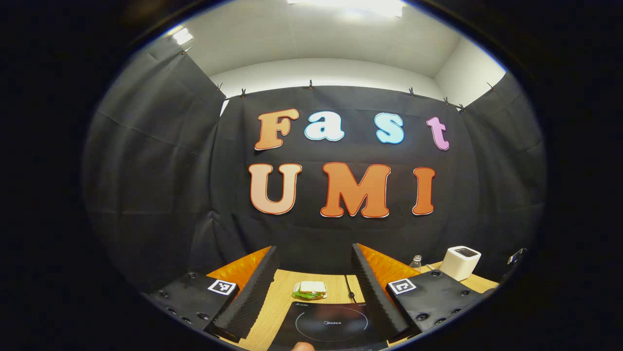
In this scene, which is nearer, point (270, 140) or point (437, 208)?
point (437, 208)

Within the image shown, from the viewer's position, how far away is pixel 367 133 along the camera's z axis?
0.797 meters

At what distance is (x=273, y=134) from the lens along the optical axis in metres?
0.907

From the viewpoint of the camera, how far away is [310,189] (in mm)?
800

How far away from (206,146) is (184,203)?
1.473 feet

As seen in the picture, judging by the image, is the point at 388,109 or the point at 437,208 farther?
the point at 388,109

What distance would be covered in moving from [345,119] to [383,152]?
0.309m

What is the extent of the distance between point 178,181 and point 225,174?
324mm

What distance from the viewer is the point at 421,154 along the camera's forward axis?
0.714 meters

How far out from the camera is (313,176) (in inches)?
31.72

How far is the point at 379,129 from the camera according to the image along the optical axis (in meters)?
0.786

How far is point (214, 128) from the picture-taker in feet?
3.058

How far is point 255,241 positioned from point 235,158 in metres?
0.606

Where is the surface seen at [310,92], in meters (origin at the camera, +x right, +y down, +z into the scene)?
(0.008, -0.660, 0.933)

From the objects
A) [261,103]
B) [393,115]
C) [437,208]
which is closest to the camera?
[437,208]

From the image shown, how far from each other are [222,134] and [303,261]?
1.058 meters

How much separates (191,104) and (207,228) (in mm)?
893

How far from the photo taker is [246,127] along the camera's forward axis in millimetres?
954

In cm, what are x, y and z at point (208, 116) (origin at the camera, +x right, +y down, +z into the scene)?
(-72.6, -48.8, 86.2)

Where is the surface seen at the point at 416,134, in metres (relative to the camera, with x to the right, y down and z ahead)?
(0.640, -0.289, 0.736)

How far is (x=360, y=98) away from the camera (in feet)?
2.814

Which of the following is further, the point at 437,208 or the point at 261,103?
the point at 261,103

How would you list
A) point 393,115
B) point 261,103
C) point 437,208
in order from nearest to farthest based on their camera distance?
point 437,208
point 393,115
point 261,103
